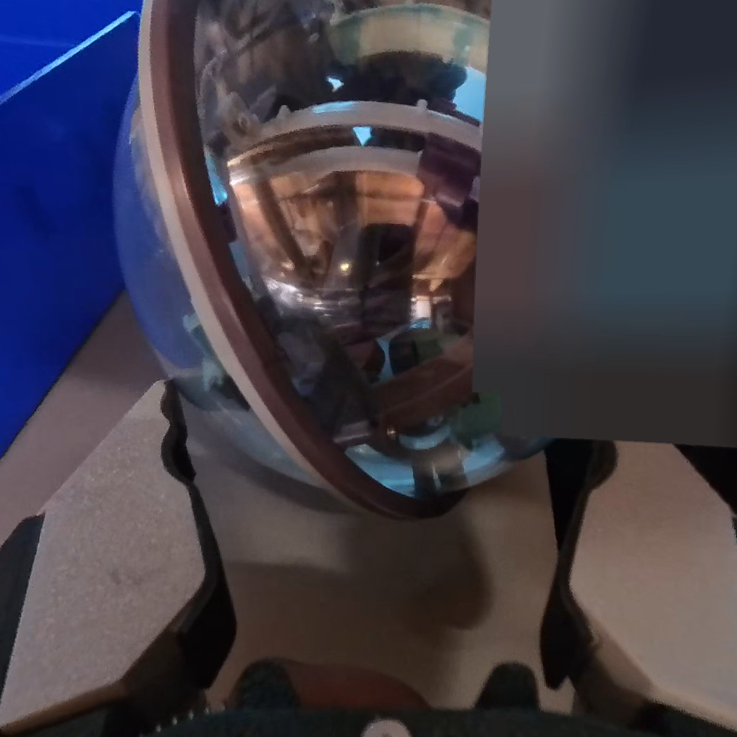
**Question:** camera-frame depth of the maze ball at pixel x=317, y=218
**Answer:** about 9.6 cm

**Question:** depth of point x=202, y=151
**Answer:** about 8.9 cm

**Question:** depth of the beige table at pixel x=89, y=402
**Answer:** about 22.5 cm

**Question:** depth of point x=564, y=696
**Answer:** about 13.9 cm

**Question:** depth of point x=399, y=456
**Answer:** about 10.0 cm

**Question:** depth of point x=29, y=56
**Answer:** about 30.6 cm

